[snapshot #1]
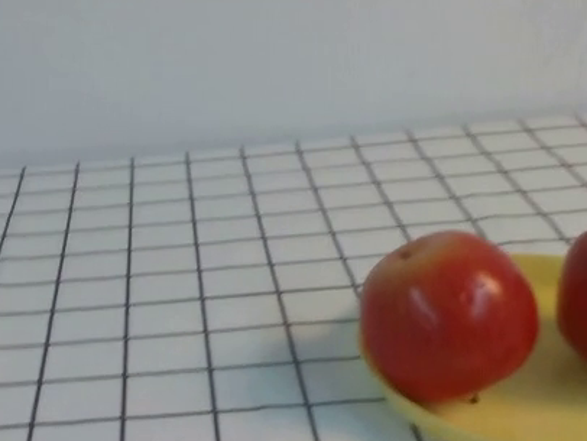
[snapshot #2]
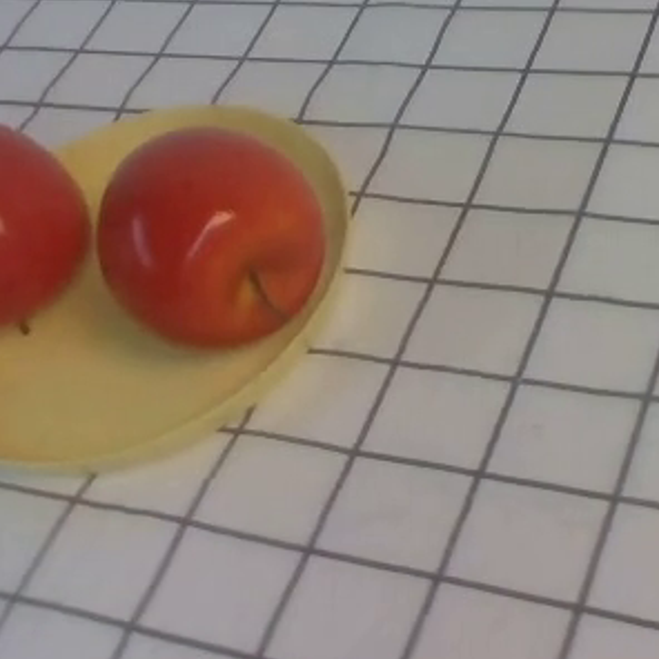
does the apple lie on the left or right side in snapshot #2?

left

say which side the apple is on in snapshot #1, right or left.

right

